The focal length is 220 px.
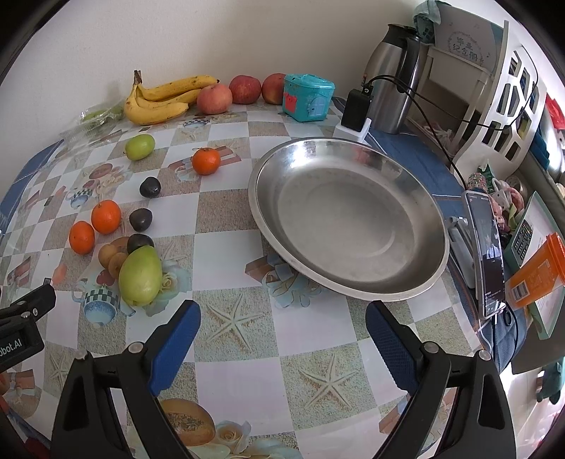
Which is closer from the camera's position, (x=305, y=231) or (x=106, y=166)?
(x=305, y=231)

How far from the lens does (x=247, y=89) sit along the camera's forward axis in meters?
0.37

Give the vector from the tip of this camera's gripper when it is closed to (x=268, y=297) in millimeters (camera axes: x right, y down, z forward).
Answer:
(-12, 9, 49)

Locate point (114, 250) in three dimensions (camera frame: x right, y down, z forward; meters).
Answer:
(-0.163, 0.007, 0.166)

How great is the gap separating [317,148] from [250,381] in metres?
0.28

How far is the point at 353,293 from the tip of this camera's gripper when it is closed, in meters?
0.06

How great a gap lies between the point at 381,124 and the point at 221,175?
14.82 inches

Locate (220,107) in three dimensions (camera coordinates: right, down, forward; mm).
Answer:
(-118, -262, 349)

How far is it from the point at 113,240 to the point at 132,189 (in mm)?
83

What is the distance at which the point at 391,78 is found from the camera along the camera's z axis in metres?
0.30

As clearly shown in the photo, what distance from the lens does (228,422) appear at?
11.4 centimetres

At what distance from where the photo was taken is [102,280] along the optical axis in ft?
0.54

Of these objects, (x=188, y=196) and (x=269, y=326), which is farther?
(x=188, y=196)

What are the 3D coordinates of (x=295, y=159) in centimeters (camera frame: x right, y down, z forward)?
(1.8, -10.7, 26.6)

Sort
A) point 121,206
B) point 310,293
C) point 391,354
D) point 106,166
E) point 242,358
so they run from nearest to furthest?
point 391,354, point 242,358, point 310,293, point 121,206, point 106,166

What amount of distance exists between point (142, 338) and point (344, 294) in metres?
0.17

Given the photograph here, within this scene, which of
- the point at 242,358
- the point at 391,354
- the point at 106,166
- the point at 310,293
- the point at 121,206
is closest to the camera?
the point at 391,354

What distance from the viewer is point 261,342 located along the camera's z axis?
0.16 meters

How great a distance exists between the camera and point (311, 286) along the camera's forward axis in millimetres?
188

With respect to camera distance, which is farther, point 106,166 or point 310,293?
point 106,166

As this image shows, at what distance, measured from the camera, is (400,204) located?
25.9cm

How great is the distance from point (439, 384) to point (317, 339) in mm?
123

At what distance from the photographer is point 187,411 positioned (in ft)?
0.37

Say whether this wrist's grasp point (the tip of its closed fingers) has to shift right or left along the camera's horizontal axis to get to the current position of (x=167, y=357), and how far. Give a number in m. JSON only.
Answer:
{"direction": "left", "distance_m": 0.046}

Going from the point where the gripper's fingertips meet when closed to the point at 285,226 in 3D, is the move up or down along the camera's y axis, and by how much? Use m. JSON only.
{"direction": "up", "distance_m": 0.053}

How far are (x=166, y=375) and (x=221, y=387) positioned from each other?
8.8cm

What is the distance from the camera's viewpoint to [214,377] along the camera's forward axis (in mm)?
135
